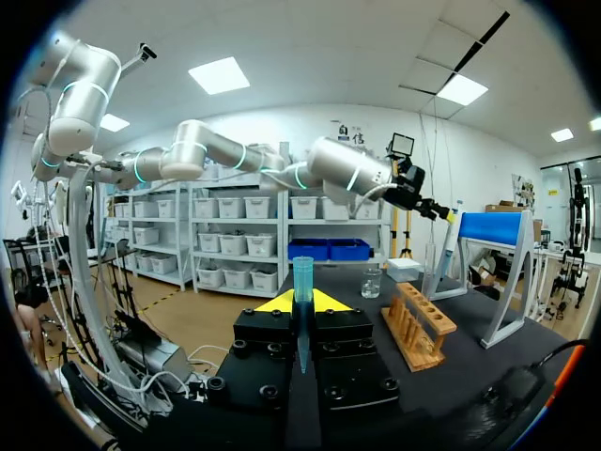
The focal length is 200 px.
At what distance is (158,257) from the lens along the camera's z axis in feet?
7.869

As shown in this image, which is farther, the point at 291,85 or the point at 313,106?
the point at 313,106

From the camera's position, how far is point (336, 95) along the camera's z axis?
2.294m

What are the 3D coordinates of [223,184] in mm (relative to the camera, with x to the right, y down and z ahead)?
(-922, -398, 2123)

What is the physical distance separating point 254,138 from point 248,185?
877mm

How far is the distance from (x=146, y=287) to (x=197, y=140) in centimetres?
270.7

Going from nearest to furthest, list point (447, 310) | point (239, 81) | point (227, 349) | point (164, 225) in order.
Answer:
point (447, 310) → point (227, 349) → point (239, 81) → point (164, 225)

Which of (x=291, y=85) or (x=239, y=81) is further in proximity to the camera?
(x=291, y=85)

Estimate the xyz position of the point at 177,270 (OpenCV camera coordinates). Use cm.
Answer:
(-197.4, 79.4, 257.0)

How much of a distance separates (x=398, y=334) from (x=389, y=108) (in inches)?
120.02

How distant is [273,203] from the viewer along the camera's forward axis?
2313mm

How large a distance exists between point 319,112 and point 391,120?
41.66 inches

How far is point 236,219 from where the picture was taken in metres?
2.125

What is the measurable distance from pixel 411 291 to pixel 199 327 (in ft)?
5.884

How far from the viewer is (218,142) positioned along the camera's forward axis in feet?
1.885

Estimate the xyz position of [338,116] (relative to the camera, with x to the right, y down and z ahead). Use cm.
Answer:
(48.3, -146.0, 251.0)

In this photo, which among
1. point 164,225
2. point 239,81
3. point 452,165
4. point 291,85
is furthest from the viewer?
point 164,225

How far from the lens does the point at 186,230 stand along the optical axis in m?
2.610

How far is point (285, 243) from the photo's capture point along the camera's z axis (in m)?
2.059

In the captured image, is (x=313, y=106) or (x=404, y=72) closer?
(x=404, y=72)

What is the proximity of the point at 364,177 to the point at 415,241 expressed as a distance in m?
2.505

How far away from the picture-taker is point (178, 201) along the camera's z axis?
2.149 metres

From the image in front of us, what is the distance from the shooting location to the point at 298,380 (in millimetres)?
238
